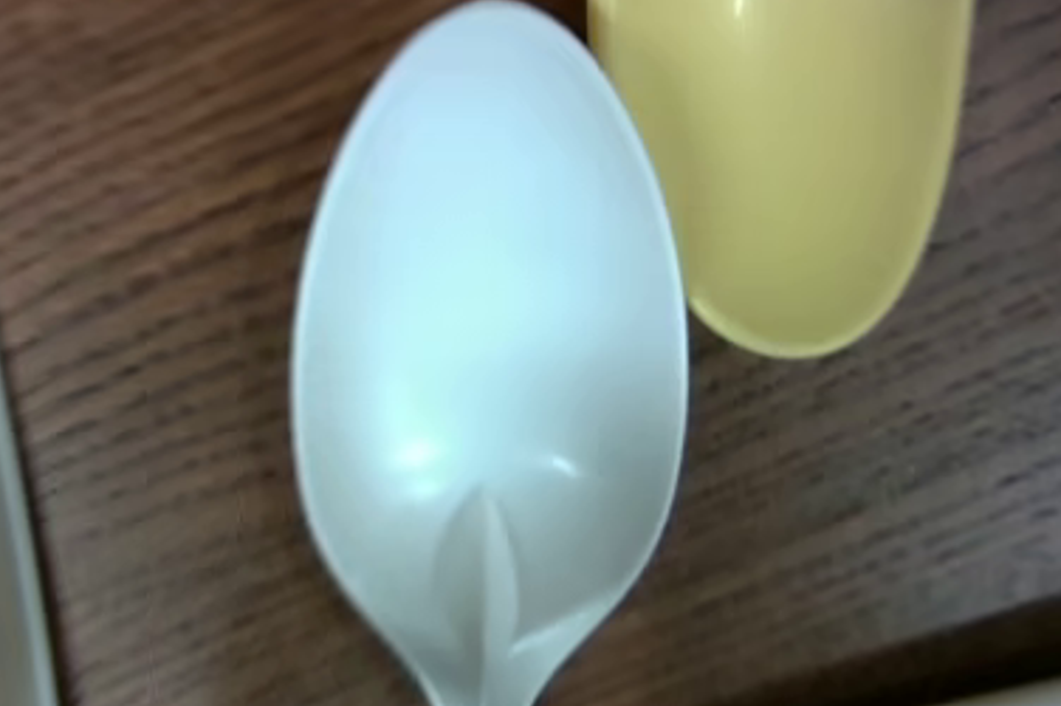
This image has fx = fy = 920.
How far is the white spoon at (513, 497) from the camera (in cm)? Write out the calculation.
Actual size ≈ 3.7 cm
Edge pixels: (300, 497), (673, 497)
Apparent size = 673 − 300 = 373 px
Distance from the camera = focal length × actual size ÷ apparent size = 920 × 3.7 ÷ 373 = 9.1 cm
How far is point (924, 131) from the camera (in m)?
0.081
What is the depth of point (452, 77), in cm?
7.8
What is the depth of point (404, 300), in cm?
8.5
